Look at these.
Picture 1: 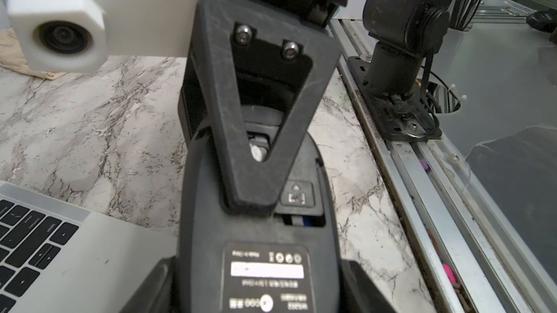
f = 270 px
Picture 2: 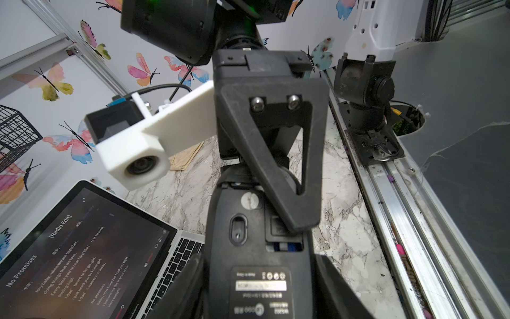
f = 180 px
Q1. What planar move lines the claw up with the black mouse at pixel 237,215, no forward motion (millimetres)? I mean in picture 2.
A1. Needs 9 mm to the left and 28 mm up to point at the black mouse at pixel 237,215.

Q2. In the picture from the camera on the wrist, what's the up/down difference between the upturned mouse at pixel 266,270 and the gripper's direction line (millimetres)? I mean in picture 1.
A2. Looks like 25 mm up.

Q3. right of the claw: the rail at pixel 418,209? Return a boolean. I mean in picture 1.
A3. true

